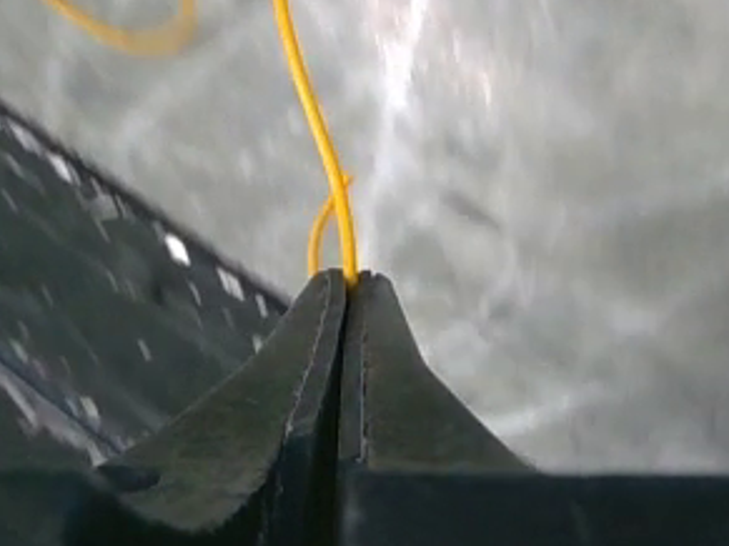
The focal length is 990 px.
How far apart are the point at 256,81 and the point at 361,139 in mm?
29

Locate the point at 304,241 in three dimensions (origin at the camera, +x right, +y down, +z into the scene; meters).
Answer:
(-0.014, -0.008, 0.229)

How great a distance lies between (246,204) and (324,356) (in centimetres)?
13.0

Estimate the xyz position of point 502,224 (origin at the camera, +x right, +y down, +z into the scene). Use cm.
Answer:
(2.9, -1.1, 20.9)

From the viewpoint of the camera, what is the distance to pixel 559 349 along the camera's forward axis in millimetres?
212

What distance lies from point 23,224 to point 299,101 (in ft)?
0.29

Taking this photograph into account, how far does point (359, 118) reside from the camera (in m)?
0.21

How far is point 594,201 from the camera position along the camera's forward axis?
0.20 metres

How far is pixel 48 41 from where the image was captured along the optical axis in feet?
0.80

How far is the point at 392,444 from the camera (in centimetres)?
8.4

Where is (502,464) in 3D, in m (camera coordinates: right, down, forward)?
(0.011, 0.015, 0.077)

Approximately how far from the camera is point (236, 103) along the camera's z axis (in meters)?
0.23

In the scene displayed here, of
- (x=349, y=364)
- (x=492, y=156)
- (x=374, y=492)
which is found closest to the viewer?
(x=374, y=492)

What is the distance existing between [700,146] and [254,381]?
0.12 meters

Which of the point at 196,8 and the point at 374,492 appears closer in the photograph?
the point at 374,492

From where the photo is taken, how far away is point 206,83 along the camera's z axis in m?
0.23

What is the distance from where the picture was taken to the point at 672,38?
185 millimetres

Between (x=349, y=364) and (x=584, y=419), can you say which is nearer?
(x=349, y=364)

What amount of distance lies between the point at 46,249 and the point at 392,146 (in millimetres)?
101

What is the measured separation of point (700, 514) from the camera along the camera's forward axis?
34 millimetres

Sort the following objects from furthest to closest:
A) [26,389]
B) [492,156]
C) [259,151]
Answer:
1. [26,389]
2. [259,151]
3. [492,156]

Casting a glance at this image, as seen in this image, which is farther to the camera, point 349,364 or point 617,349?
point 617,349

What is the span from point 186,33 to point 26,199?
66 millimetres
